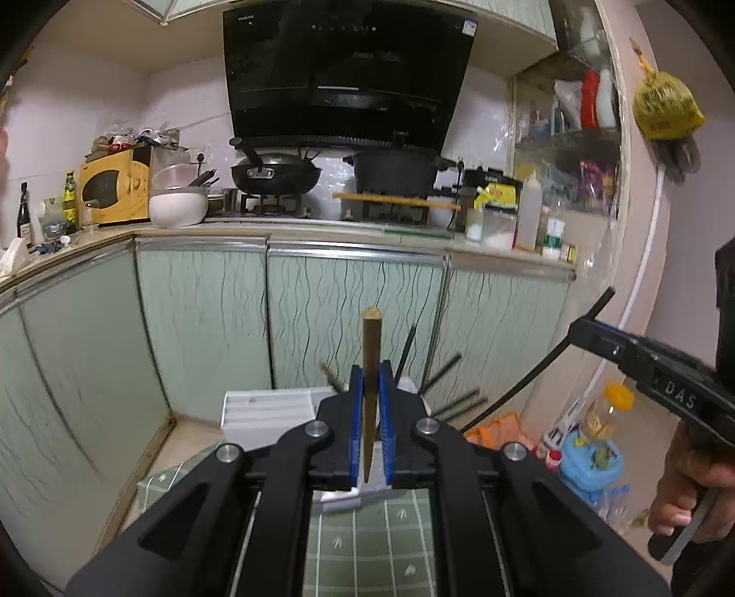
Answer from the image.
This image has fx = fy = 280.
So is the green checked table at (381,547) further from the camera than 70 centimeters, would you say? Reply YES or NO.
NO
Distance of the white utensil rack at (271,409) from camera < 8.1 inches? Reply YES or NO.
NO
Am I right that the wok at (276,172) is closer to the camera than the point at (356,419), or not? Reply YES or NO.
NO
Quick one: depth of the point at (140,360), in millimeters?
690 millimeters
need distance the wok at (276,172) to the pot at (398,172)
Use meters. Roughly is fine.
0.37 meters
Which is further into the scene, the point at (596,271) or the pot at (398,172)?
The pot at (398,172)
